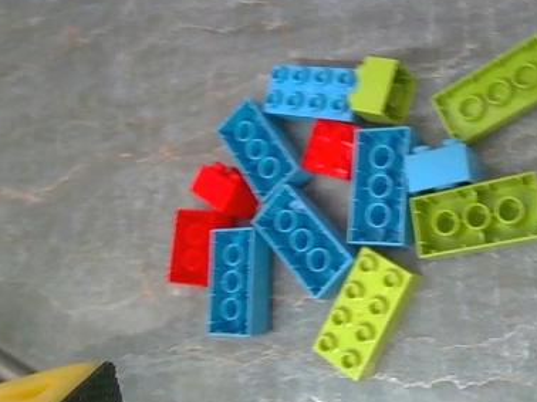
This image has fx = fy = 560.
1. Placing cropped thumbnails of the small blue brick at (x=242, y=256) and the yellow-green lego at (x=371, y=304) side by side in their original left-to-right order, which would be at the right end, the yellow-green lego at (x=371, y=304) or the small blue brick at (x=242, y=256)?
the yellow-green lego
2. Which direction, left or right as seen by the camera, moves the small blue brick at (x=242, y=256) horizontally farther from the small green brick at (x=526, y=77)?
left
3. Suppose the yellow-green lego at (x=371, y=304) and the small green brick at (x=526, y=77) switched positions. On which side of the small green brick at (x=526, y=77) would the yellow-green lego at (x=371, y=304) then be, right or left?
right
